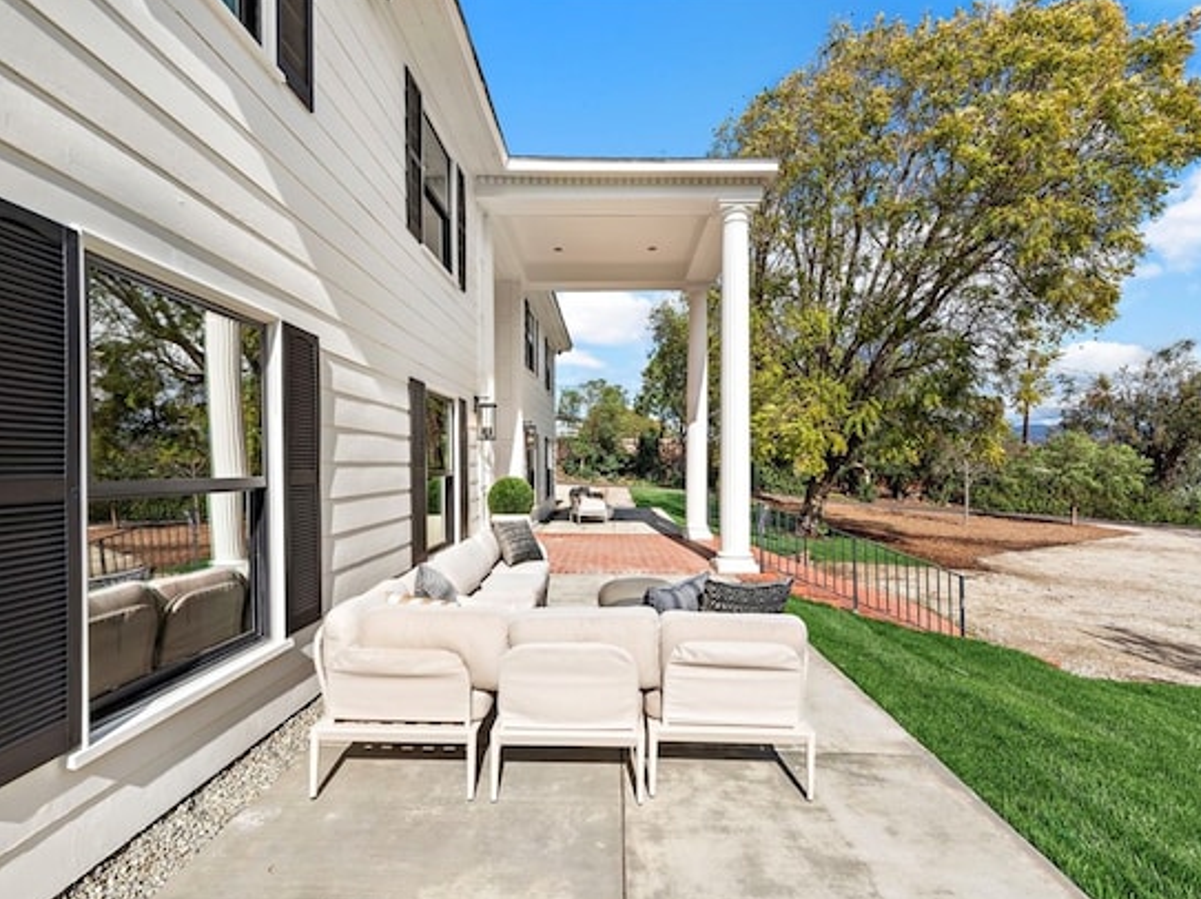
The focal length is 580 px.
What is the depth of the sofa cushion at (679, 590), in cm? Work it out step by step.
Edge pixels: (643, 602), (704, 588)
Physical size ≈ 38.3 cm
Apparent size = √((704 - 643)² + (602 - 588)²) = 63 px
Depth = focal length × physical size / apparent size = 580 × 38.3 / 63 = 352.6 cm
